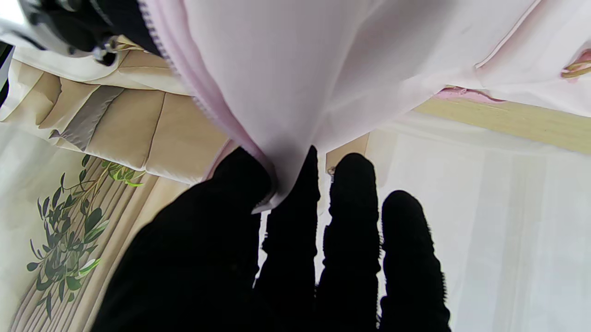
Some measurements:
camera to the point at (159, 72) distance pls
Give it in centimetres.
67.4 cm

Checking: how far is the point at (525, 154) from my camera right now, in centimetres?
42.9 cm

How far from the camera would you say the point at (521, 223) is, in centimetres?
40.2 cm

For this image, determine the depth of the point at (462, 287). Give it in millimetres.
391 mm

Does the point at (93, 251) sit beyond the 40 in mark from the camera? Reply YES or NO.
NO

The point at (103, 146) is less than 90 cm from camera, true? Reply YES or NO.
YES

